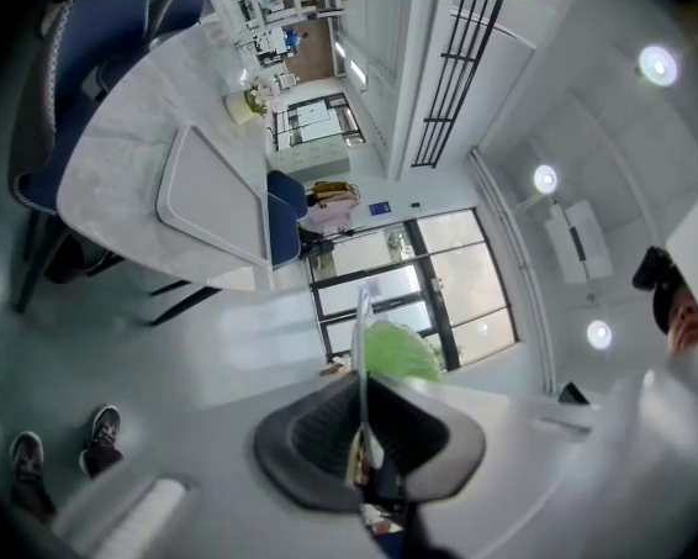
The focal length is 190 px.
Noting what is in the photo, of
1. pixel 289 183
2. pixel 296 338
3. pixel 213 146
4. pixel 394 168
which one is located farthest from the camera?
pixel 394 168

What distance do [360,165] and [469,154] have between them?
10.122 ft

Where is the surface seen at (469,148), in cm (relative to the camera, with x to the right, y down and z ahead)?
(316.1, -351.4, 383.1)

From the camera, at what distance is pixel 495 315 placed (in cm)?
391.7

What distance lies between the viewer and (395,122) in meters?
2.784

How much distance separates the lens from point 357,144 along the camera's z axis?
14.808 ft

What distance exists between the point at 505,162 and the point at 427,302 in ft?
15.509

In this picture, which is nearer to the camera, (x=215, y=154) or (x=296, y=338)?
(x=215, y=154)

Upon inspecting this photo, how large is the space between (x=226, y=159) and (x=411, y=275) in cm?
421.9

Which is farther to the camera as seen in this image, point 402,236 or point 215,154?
point 402,236

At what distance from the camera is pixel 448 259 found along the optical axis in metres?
4.221

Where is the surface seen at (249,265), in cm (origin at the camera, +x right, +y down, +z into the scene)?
(-31.3, -4.3, 55.2)

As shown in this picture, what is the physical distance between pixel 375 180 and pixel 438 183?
166.8cm

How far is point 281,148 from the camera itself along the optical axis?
14.003 ft

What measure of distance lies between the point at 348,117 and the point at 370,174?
7.502ft

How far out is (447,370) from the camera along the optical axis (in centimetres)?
377.0

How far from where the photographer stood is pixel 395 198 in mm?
4258

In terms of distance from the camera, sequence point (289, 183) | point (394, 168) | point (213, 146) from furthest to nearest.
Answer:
point (394, 168) > point (289, 183) > point (213, 146)

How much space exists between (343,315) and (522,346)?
4490 millimetres

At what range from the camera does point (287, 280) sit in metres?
3.224

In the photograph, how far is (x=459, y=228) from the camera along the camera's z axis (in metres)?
4.337

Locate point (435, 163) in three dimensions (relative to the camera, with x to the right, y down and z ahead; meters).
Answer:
(2.296, -3.123, 4.247)

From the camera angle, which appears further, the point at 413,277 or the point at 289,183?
the point at 413,277
